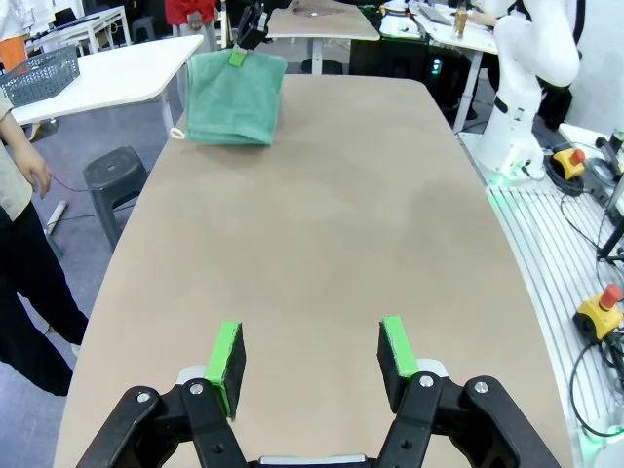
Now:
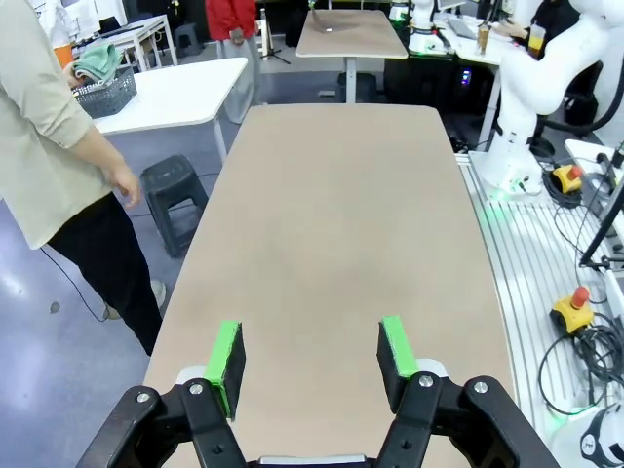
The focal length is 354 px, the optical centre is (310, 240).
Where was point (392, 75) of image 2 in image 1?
[360, 63]
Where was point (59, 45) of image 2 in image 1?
[12, 35]
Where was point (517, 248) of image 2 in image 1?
[527, 240]
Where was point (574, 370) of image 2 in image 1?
[605, 382]
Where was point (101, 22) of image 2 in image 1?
[57, 14]
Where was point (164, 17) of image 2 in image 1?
[121, 8]
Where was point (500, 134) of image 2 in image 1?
[504, 110]
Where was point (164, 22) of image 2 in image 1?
[121, 14]
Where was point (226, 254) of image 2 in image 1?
[164, 256]
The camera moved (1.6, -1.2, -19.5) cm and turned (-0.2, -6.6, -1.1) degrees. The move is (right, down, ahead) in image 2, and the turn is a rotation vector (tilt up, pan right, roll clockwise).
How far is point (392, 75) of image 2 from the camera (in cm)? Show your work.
Match in image 1: (360, 63)
Lens distortion: too large to triangulate
Depth ≈ 209.9 cm
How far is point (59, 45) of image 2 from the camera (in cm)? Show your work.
Match in image 1: (12, 35)
Lens distortion: too large to triangulate
Depth ≈ 226.2 cm
